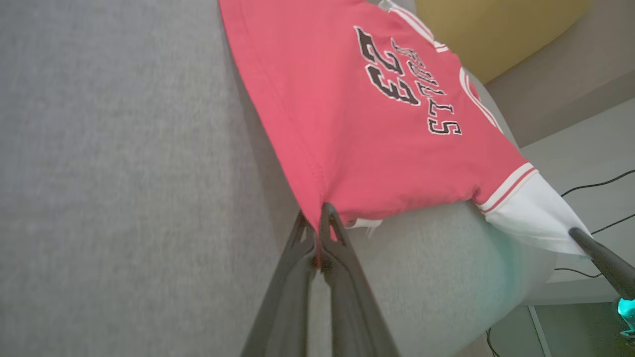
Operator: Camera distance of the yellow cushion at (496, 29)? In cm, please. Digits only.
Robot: 59
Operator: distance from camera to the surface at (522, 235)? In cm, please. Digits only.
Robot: 29
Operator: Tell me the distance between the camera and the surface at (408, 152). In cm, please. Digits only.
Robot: 23
